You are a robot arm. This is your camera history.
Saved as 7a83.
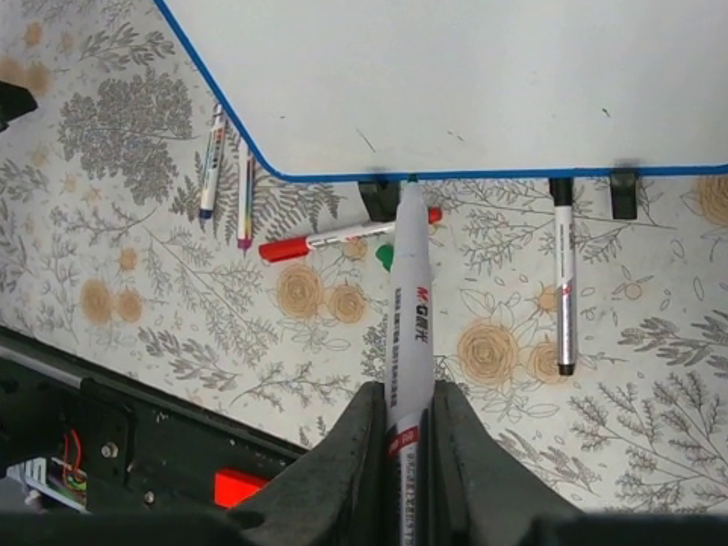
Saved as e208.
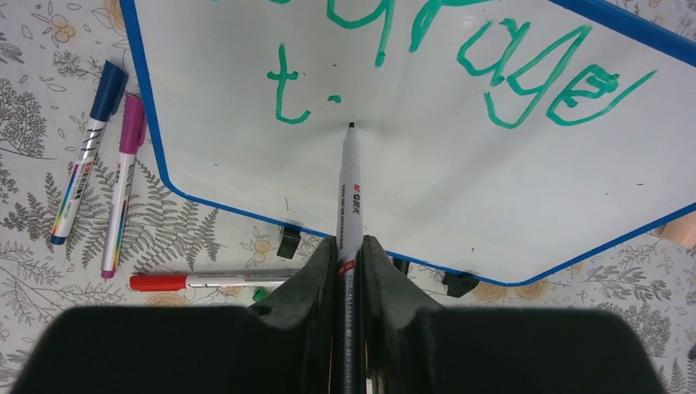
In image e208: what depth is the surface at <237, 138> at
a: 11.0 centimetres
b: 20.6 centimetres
b
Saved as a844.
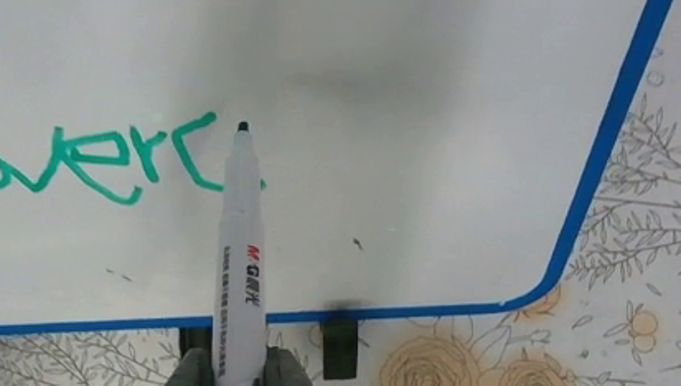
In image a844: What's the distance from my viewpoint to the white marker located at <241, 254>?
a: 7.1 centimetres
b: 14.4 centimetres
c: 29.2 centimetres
b
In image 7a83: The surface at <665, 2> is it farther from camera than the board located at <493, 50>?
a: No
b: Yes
a
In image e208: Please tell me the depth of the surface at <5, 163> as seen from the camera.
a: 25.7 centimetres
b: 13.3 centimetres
a
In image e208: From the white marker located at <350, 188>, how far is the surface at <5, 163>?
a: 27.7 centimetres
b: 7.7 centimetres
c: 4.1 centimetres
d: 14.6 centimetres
a
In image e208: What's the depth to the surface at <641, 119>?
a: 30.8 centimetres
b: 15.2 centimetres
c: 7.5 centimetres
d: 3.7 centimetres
b
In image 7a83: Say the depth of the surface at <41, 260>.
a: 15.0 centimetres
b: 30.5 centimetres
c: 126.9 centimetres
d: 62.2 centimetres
d
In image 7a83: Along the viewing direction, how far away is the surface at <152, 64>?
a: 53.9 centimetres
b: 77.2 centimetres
a
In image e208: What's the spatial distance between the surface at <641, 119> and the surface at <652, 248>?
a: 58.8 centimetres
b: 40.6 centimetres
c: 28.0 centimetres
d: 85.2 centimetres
c
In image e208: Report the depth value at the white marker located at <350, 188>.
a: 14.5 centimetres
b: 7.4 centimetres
a
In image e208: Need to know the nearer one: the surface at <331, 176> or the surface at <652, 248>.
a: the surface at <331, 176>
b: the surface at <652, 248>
a
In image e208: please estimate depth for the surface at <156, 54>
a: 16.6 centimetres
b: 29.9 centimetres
a
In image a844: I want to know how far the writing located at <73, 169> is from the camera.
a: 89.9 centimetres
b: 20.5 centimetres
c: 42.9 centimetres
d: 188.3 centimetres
b
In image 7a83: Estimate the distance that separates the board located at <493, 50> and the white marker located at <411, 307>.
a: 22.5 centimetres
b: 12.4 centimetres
a
